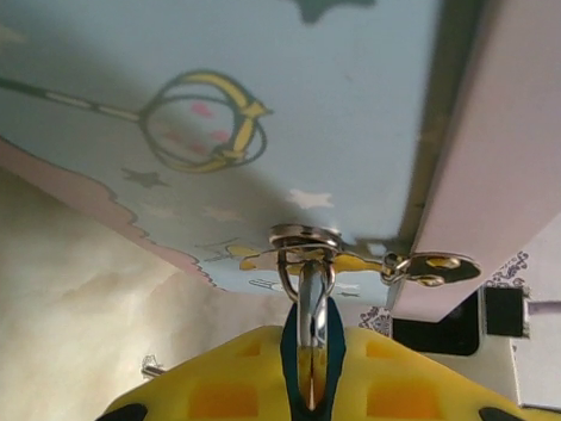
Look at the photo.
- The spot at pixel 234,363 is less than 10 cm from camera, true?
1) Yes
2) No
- 1) Yes
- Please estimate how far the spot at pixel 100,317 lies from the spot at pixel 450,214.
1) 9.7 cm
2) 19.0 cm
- 1) 9.7 cm
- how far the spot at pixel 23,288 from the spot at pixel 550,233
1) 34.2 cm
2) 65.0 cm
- 2) 65.0 cm
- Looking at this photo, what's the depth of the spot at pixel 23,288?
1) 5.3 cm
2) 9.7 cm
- 2) 9.7 cm
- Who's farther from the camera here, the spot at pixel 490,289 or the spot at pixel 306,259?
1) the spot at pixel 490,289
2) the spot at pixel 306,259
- 1) the spot at pixel 490,289
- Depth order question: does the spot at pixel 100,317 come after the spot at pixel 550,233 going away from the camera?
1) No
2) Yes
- 1) No
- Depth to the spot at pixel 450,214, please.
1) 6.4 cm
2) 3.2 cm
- 1) 6.4 cm
